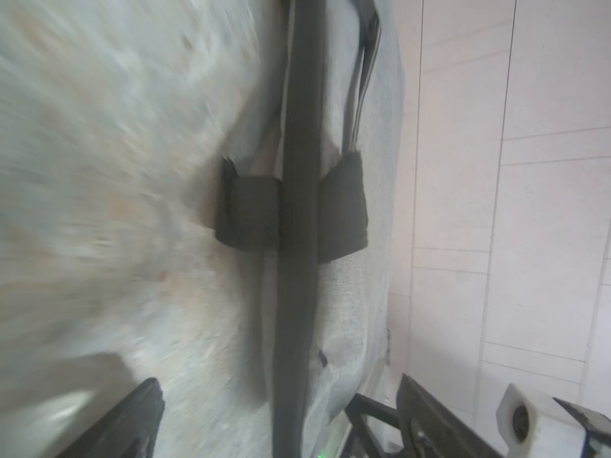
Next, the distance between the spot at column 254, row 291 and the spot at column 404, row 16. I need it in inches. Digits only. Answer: 21.2
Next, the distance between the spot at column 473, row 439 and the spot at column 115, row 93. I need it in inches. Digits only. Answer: 5.4
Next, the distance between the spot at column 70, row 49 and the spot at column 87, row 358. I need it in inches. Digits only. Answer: 3.4
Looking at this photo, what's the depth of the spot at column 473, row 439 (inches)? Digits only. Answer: 2.6
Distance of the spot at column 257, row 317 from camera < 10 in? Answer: Yes
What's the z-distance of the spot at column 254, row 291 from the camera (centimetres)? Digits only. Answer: 14.3
